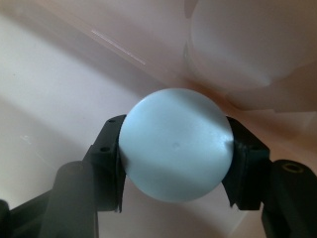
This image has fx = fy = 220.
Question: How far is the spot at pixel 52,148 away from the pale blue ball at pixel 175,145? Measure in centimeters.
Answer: around 9.2 centimeters

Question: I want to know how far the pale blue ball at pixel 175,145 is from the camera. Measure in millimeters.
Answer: around 81 millimeters

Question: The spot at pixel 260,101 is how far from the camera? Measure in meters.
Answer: around 0.133 meters

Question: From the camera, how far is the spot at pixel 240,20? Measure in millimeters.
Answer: around 128 millimeters

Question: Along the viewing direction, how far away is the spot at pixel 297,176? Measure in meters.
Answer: around 0.066 meters

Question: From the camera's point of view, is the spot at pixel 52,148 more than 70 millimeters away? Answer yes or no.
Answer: yes

